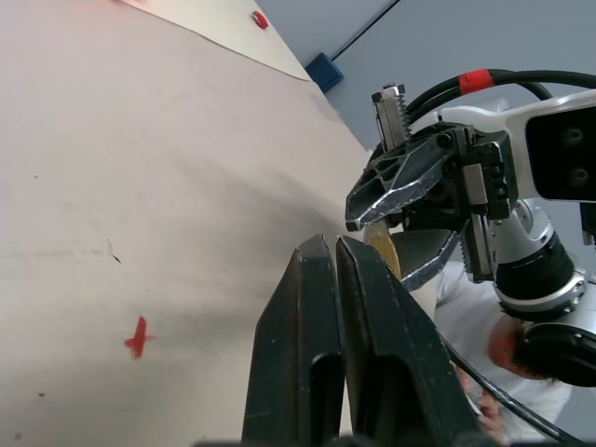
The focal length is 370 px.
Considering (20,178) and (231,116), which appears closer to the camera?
(20,178)

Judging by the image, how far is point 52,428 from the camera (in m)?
0.10

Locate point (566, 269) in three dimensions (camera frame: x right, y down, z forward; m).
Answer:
(0.203, 0.035, 0.275)

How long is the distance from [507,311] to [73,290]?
32.7 centimetres

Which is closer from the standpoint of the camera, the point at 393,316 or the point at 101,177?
the point at 393,316

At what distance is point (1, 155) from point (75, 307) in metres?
0.07

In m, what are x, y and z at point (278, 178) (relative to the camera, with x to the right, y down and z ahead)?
(-0.017, -0.038, 0.314)

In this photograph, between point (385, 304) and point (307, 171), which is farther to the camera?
point (307, 171)

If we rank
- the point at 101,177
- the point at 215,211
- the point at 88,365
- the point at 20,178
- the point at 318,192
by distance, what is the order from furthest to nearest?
the point at 318,192 > the point at 215,211 > the point at 101,177 > the point at 20,178 > the point at 88,365

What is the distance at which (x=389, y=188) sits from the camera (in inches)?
5.07

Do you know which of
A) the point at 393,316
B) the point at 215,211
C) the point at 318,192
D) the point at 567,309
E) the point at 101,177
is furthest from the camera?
the point at 318,192

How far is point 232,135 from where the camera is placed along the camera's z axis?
11.59 inches

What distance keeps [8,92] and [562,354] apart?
1.315 ft

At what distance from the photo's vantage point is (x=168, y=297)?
0.512 feet

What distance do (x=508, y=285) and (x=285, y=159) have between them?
22.0cm

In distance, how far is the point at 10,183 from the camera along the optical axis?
0.441 ft

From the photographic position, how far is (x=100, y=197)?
0.16 metres

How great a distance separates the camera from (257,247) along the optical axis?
0.749 feet

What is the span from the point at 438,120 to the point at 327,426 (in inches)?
6.73

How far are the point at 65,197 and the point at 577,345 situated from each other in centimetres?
35.4

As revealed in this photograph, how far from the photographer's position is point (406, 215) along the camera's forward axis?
7.29 inches

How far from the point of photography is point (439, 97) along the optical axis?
0.609 ft

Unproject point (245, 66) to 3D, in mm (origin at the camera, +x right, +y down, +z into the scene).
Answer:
(-62, -185, 430)
